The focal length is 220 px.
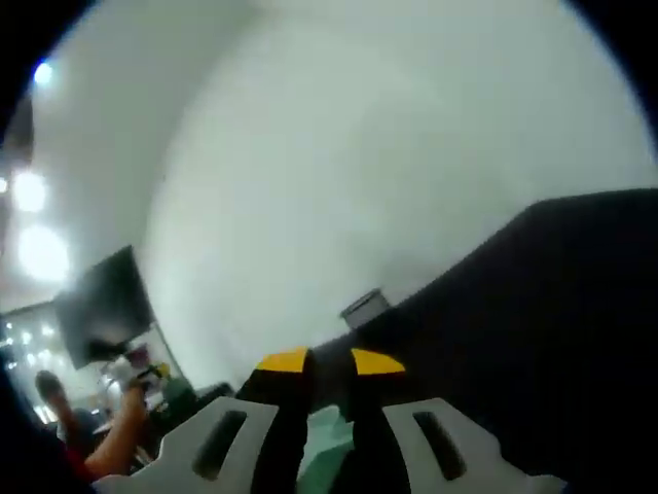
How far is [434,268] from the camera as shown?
0.544m

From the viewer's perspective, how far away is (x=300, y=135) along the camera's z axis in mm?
669

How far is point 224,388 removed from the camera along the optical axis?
3.955 ft

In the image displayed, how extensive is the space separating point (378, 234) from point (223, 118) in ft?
3.099

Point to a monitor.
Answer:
[102,309]

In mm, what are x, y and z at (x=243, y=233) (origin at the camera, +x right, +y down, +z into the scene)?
(-365, -68, 871)

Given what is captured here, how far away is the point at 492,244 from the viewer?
15.54 inches

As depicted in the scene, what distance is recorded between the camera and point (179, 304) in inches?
55.20

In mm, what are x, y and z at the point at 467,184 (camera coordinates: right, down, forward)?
(358, -167, 465)

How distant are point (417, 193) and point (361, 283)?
0.311 metres

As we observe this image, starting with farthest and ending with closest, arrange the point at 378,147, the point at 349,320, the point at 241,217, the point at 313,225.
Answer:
the point at 241,217 > the point at 313,225 > the point at 378,147 > the point at 349,320

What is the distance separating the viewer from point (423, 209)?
534 mm

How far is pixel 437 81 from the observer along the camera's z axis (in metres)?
0.420

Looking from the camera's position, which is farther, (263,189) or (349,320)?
(263,189)

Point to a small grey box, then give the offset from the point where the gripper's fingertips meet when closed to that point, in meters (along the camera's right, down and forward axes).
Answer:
[365, 306], offset (0.046, 0.035, 0.208)

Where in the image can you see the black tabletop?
(555, 340)

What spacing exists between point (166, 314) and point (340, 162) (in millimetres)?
2217

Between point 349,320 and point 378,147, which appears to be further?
point 378,147

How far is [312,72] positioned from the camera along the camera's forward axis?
0.600 m

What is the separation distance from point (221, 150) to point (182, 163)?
50.2 centimetres
